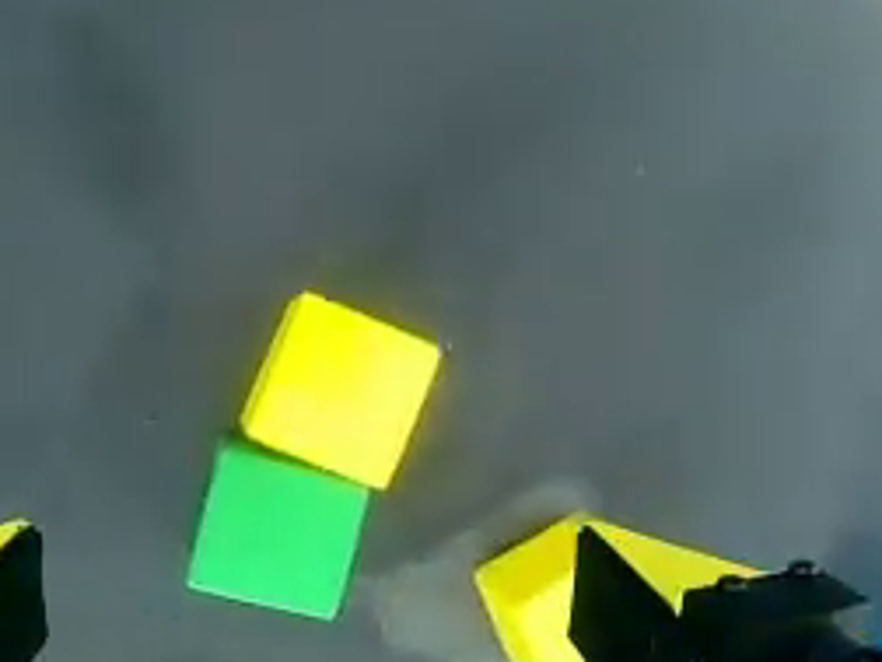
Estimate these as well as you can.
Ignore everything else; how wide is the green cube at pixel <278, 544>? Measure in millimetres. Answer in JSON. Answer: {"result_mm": 29}
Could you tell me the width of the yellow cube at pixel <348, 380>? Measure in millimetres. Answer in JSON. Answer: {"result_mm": 30}
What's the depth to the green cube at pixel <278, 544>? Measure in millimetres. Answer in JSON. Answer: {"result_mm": 133}
